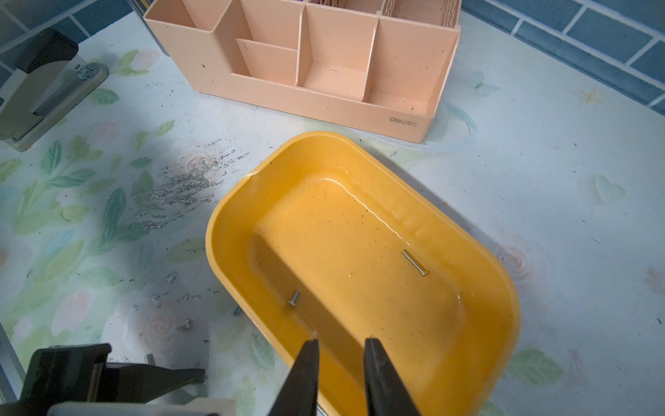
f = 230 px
### camera to the peach file organizer at (324, 97) distance pls
around 27.8 cm

### camera to the surface at (144, 306) distance pls
around 24.4 cm

### camera to the surface at (87, 210) distance pls
around 28.0 cm

### camera to the surface at (521, 92) distance pls
around 33.9 cm

### camera to the surface at (466, 184) distance pls
around 29.1 cm

### camera to the surface at (499, 168) distance pls
around 29.9 cm

### Now find how far the surface at (87, 210) is from the peach file organizer at (324, 97).
around 31.1 cm

